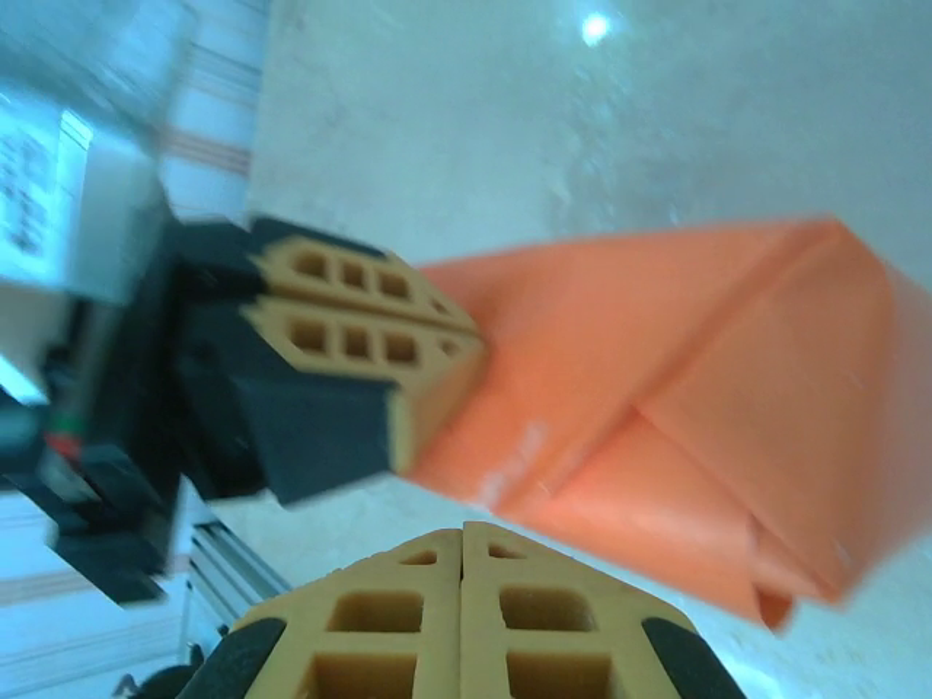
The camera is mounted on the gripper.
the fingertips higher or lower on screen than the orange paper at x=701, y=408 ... Lower
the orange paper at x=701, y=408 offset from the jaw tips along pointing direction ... 2.8 cm
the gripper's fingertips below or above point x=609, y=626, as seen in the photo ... Above
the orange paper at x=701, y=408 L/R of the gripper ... Right
